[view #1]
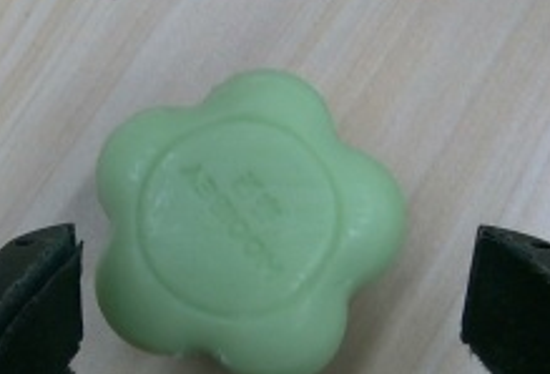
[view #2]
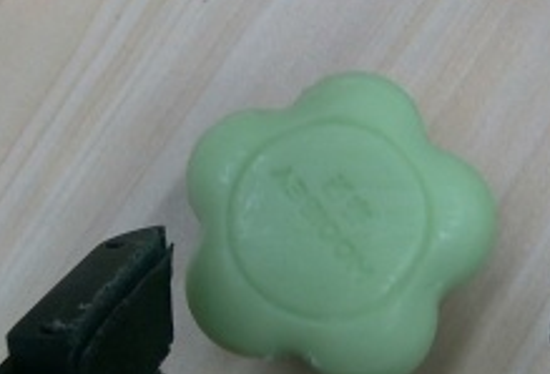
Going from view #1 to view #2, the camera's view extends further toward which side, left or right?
left
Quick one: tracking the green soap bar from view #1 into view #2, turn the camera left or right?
right
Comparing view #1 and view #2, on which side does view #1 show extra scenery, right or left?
right
